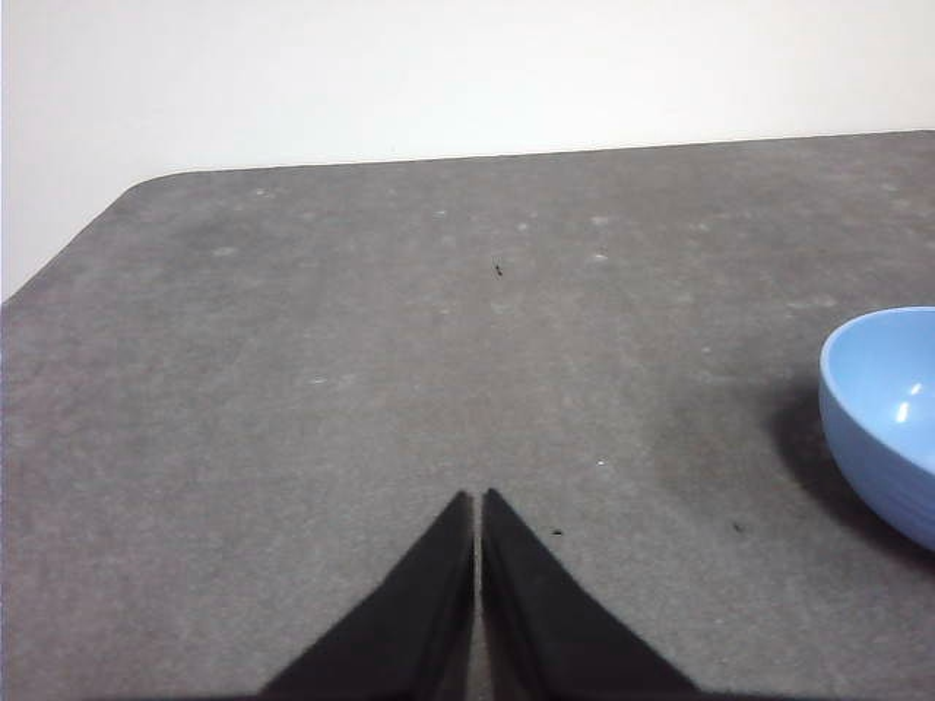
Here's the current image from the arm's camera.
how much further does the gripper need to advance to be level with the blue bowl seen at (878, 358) Around 17.4 centimetres forward.
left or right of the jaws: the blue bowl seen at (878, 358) Confirmed: right.
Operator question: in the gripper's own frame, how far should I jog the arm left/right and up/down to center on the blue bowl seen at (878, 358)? Move the gripper 17.8 centimetres right and 3.7 centimetres down.
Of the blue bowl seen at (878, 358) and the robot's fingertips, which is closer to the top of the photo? The blue bowl seen at (878, 358) is closer to the top edge than the robot's fingertips.
